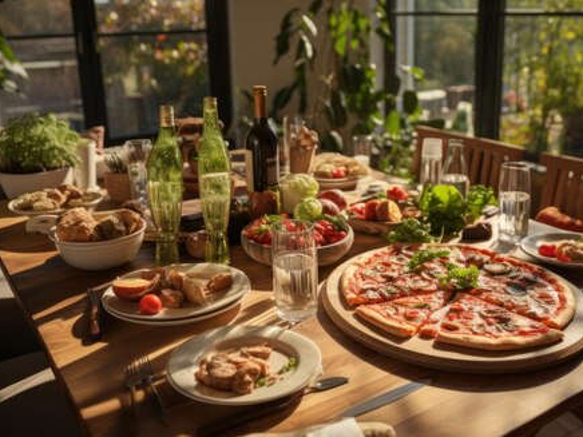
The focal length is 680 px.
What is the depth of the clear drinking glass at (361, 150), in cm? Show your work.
Opposite edges: (368, 135), (368, 168)
Actual size across the line of sight ≈ 12.9 cm
Apparent size = 168 - 135 = 33 px
Distance from the camera = focal length · actual size / apparent size = 680 · 12.9 / 33 = 265.8 cm
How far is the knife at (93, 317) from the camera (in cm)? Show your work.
Opposite edges: (94, 289), (94, 340)
Actual size across the line of sight ≈ 10.2 cm
Apparent size = 340 - 289 = 51 px
Distance from the camera = focal length · actual size / apparent size = 680 · 10.2 / 51 = 136.0 cm
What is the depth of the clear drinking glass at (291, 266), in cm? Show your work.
Opposite edges: (289, 219), (293, 326)
Actual size across the line of sight ≈ 21.4 cm
Apparent size = √((293 - 289)² + (326 - 219)²) = 107 px
Distance from the camera = focal length · actual size / apparent size = 680 · 21.4 / 107 = 136.0 cm
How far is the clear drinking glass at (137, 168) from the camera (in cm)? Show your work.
Opposite edges: (137, 138), (137, 202)
Actual size across the line of sight ≈ 19.4 cm
Apparent size = 202 - 138 = 64 px
Distance from the camera = focal length · actual size / apparent size = 680 · 19.4 / 64 = 206.1 cm
